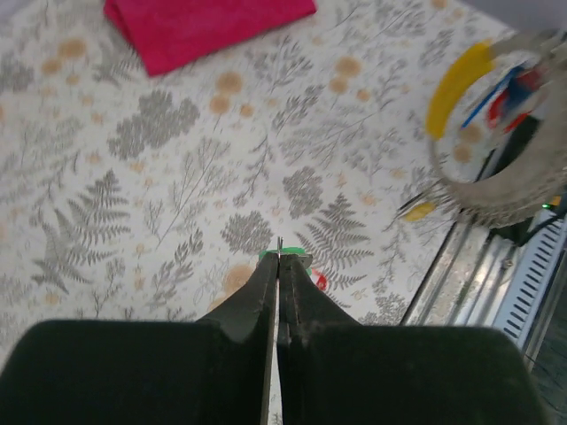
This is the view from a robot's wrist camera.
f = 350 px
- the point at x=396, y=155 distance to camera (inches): 18.8
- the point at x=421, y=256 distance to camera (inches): 17.0
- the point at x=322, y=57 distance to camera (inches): 20.7
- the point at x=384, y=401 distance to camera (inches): 1.2
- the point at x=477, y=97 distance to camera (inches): 20.4
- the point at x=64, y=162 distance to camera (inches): 17.4
